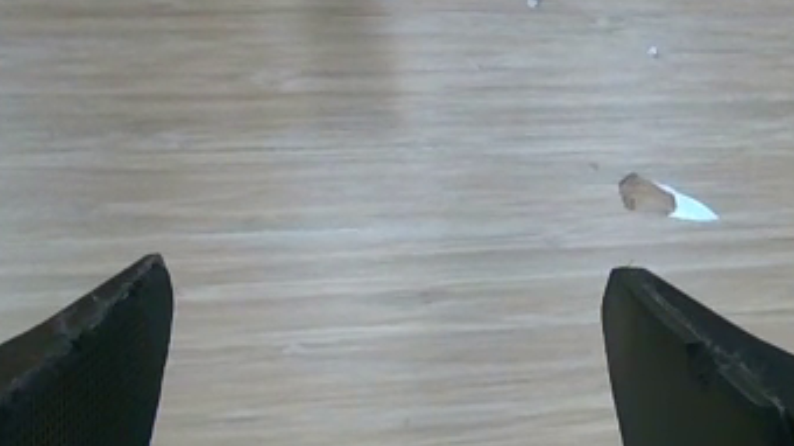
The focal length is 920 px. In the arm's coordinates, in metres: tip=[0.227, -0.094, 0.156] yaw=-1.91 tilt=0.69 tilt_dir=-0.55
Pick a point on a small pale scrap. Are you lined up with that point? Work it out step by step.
Small pale scrap: pixel (643, 194)
Going straight down, the gripper lands at: (319, 135)
Offset right in the image ~ 0.110 m
Offset up in the image ~ -0.025 m
Image right, in the arm's axes = (cos(yaw), sin(yaw)) = (cos(-1.91), sin(-1.91)) = (-0.333, -0.943)
Image up, in the arm's axes = (-sin(yaw), cos(yaw)) = (0.943, -0.333)
Move = offset right * image right + offset up * image up = 0.110 * (-0.333, -0.943) + (-0.025) * (0.943, -0.333) = (-0.060, -0.095) m
Target = tip + move = (0.227, -0.094) + (-0.060, -0.095) = (0.167, -0.189) m
Length of the move = sqrt((-0.060)**2 + (-0.095)**2) = 0.112 m
Lined up (within 0.02 m)? 0.112 >= 0.02, so no
